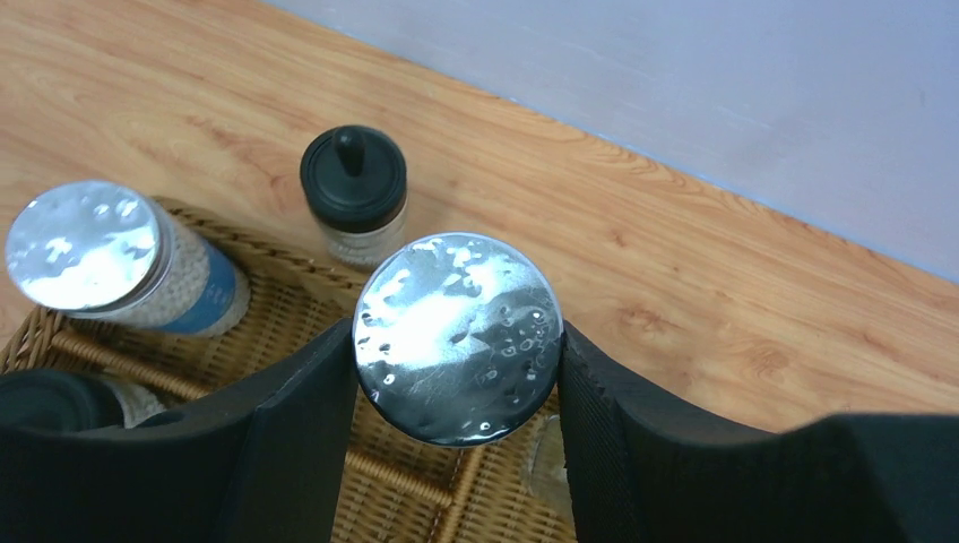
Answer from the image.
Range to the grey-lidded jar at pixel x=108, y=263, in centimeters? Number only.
20.1
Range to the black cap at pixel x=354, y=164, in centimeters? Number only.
26.6
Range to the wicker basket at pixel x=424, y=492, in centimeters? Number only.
28.6
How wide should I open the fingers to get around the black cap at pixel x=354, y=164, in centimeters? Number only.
5.9
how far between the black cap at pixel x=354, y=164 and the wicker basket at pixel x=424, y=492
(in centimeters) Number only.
19.4
